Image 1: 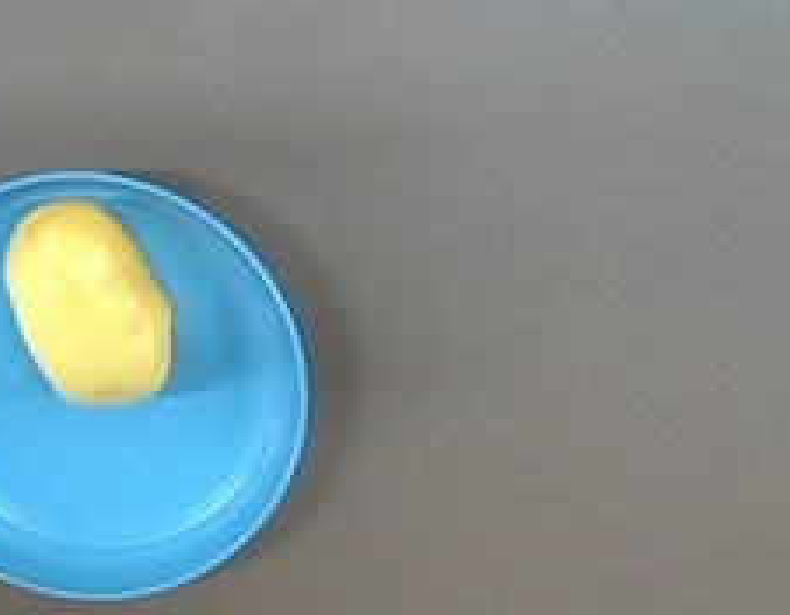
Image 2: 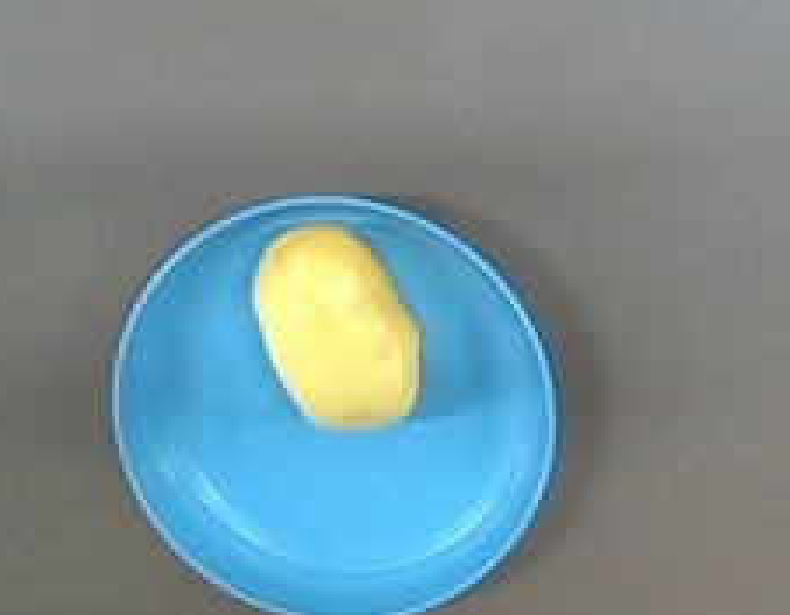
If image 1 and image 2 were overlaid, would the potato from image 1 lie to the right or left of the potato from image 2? left
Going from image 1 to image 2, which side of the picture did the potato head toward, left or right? right
